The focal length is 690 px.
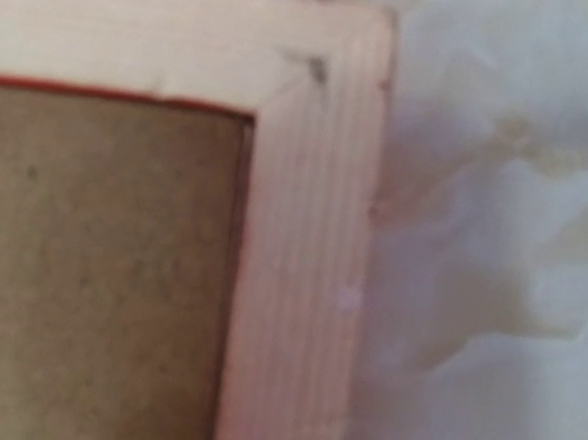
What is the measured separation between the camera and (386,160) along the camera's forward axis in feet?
0.347

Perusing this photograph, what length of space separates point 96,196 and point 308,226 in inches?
1.10

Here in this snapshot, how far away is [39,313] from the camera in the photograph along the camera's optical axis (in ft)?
0.288

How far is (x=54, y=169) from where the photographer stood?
0.285 feet

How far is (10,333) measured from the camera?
87 mm

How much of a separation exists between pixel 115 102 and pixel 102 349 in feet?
0.108

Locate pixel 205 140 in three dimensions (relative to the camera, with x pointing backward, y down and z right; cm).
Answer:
(-8.9, -1.0, -1.2)

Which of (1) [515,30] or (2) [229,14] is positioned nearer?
(2) [229,14]

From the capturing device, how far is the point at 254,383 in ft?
0.281

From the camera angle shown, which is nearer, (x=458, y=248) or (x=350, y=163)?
(x=350, y=163)

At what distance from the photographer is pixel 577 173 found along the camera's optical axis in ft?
0.355

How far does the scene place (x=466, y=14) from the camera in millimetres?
104

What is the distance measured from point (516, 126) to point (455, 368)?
40mm

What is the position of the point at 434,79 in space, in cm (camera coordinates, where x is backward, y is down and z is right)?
(-10.5, -2.2, 2.2)

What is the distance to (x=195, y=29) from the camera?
82mm

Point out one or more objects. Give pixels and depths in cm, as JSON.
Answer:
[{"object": "wooden bar", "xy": [296, 309], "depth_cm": 8.5}, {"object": "board", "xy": [31, 309], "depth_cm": 8.8}]

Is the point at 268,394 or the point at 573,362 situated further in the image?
the point at 573,362
